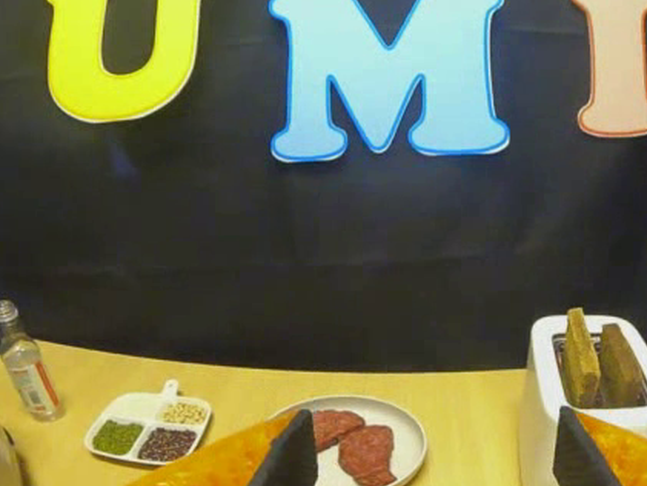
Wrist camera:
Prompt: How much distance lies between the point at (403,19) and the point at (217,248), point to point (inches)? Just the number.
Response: 20.8

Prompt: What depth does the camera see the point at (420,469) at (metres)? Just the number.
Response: 0.518

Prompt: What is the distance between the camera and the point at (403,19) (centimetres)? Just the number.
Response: 72.0

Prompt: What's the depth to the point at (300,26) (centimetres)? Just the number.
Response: 72.7

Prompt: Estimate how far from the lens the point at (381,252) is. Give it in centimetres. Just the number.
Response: 80.7

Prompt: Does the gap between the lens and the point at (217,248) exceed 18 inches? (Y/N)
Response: Y

